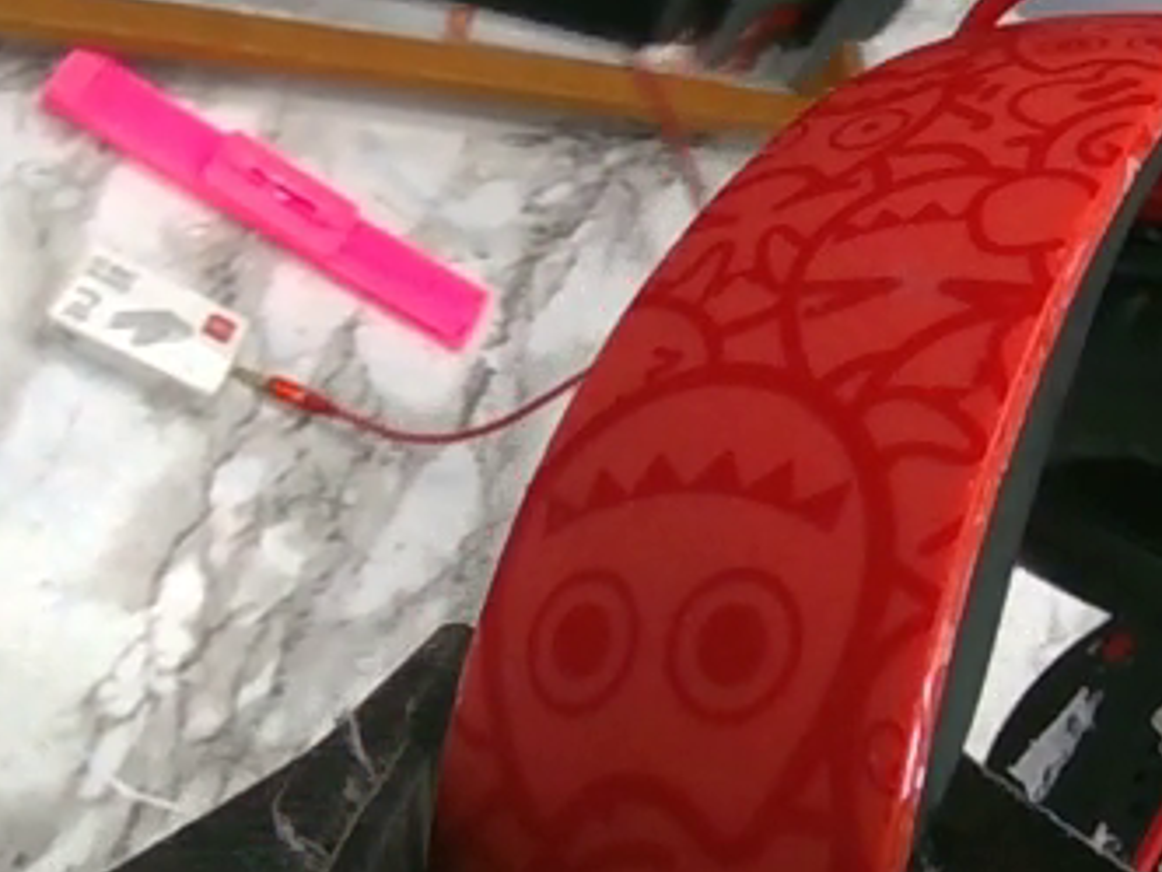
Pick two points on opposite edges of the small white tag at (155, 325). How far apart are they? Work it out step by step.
Physical span: about 5.4 cm
Endpoints: (68, 285), (233, 361)
Apparent span = sqrt((233 - 68)^2 + (361 - 285)^2) = 182 px
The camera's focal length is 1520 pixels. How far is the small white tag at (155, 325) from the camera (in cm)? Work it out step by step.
Depth = focal length * physical span / apparent span = 1520 * 5.4 / 182 = 45.1 cm
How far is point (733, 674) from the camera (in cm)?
9.5
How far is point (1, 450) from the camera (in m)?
0.45
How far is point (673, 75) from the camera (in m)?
0.61
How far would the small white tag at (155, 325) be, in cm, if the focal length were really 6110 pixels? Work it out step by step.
Depth = focal length * physical span / apparent span = 6110 * 5.4 / 182 = 181.3 cm
